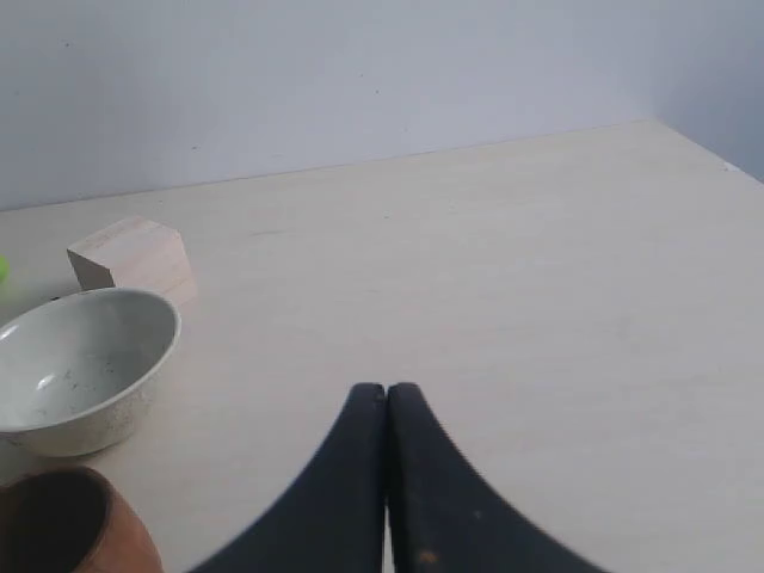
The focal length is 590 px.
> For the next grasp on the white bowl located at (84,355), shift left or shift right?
Left
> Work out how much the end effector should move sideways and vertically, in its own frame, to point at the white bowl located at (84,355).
20 cm left, 12 cm down
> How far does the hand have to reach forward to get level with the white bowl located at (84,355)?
25 cm
